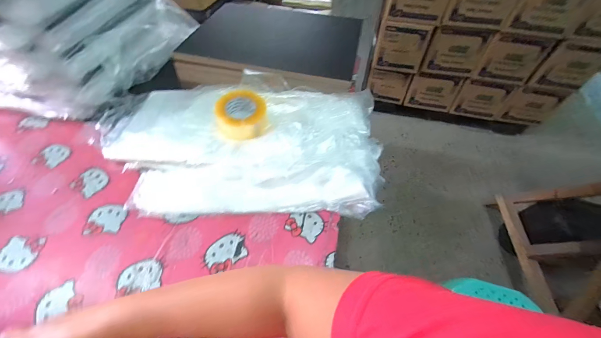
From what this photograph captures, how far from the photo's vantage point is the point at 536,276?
114.1 cm

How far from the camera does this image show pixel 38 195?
1.990 ft

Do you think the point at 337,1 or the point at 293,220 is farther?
the point at 337,1

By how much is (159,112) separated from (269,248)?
1.581 feet

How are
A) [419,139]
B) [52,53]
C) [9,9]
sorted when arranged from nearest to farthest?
[9,9], [52,53], [419,139]

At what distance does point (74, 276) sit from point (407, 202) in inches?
60.11

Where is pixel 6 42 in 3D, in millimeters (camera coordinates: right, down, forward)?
(-601, -259, 546)

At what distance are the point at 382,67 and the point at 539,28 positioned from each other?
2.422ft

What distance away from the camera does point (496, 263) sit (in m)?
1.343

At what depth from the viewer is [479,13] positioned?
1324 mm

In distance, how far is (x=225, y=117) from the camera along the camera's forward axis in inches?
26.68

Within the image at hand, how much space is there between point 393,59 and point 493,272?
126.7 centimetres

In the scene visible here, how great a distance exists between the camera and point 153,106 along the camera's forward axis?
73.4 centimetres

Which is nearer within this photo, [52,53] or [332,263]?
[332,263]

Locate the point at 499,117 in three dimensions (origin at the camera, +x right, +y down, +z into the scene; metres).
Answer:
(1.269, -0.332, 1.707)

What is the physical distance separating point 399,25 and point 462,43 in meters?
0.343

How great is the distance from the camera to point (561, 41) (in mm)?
1246

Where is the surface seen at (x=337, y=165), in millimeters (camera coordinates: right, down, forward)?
(85, -8, 604)

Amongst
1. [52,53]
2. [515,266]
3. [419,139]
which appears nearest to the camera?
[52,53]

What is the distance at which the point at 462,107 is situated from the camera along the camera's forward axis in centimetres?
178.8

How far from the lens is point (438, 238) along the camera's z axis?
1435mm

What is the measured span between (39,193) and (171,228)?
333mm

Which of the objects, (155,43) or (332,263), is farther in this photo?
(155,43)
